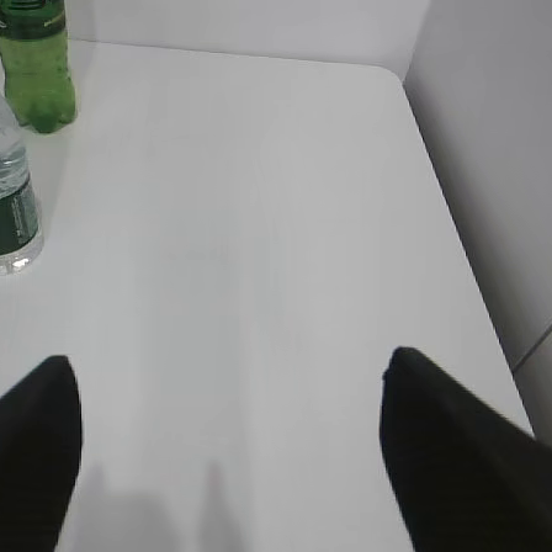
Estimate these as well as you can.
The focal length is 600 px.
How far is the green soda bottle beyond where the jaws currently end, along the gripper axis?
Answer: Approx. 40.2 cm.
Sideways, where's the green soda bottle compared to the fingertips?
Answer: Should be 14.8 cm left.
